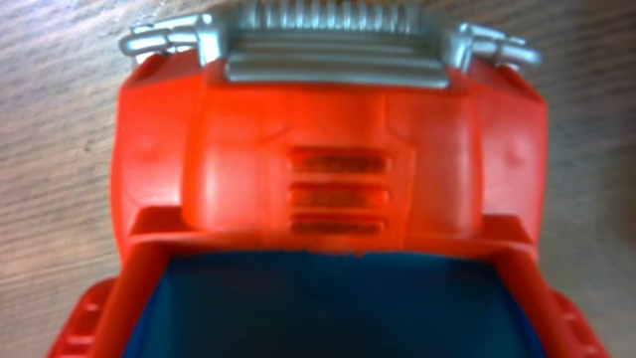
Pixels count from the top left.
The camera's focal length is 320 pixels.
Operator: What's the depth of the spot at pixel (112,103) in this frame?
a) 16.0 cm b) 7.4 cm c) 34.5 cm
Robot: b) 7.4 cm
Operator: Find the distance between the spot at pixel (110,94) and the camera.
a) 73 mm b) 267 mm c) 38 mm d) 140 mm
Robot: a) 73 mm
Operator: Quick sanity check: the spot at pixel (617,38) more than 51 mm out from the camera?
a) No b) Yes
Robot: b) Yes
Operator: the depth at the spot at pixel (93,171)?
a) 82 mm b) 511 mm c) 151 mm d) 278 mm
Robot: a) 82 mm
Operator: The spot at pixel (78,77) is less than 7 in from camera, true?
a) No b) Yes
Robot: b) Yes
